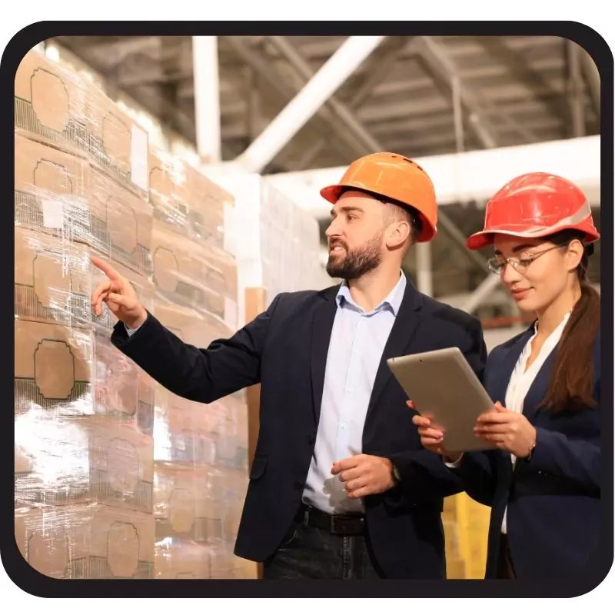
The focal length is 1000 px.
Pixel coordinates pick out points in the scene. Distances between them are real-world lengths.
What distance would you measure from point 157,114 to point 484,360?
133 centimetres

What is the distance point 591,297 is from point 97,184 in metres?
1.42

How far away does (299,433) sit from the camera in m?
2.72

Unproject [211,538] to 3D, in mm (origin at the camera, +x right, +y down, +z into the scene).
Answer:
(-318, 768, 3326)

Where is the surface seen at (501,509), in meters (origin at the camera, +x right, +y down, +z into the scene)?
(0.50, 0.52, 2.57)

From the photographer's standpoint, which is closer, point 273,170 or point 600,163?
point 600,163

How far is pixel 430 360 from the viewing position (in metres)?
2.35

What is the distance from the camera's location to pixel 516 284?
2.66 meters

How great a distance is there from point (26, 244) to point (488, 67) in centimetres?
145

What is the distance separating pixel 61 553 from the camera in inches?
105

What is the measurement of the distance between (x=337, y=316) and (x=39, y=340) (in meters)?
0.82

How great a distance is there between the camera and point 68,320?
9.04 feet

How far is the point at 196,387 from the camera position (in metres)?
2.79

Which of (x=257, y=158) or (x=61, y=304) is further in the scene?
(x=257, y=158)

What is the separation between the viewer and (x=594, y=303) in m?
2.61

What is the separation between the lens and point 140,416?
301 cm

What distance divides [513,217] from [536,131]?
0.64m

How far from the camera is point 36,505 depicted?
8.65ft

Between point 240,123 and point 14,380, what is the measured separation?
3.95 ft

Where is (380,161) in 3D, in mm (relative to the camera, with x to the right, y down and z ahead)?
(209, -419, 2879)
